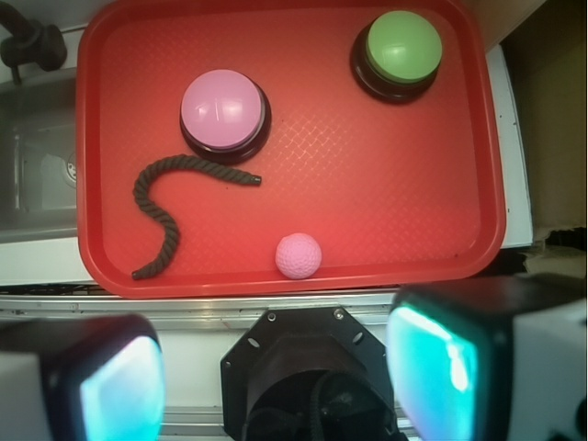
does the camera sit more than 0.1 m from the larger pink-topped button Yes
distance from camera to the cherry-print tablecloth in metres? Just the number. Cherry-print tablecloth not found
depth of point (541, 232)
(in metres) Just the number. 0.294
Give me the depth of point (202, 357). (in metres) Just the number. 0.282
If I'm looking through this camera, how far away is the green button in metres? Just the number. 0.270
